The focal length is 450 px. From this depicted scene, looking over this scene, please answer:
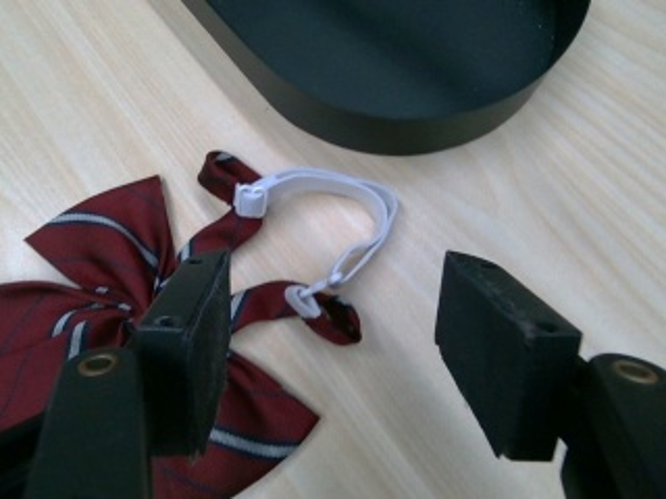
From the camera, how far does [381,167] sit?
0.20m

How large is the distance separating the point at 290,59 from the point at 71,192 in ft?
0.38

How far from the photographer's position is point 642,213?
200mm

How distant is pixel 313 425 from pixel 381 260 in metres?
0.07

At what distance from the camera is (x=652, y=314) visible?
188 millimetres

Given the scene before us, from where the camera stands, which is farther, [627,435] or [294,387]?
[294,387]

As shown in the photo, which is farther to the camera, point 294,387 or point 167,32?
point 167,32

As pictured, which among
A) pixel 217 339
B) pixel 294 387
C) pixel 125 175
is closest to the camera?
pixel 217 339

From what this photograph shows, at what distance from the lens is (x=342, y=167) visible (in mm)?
199

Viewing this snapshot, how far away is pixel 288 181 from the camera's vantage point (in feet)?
0.59

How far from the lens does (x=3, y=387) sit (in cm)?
16.1

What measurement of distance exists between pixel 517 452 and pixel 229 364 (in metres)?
0.12

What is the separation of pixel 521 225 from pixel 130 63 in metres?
0.19

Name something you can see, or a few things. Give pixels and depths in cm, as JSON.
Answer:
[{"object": "small white clip", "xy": [304, 302], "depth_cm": 16.4}, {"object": "strap", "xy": [381, 217], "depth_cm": 18.6}]

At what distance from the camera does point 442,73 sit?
21.2cm

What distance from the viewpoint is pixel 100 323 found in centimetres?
16.3

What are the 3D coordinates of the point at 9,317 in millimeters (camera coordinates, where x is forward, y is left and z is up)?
(167, 129, -27)

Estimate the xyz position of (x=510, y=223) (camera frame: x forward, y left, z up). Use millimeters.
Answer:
(196, -73, 11)
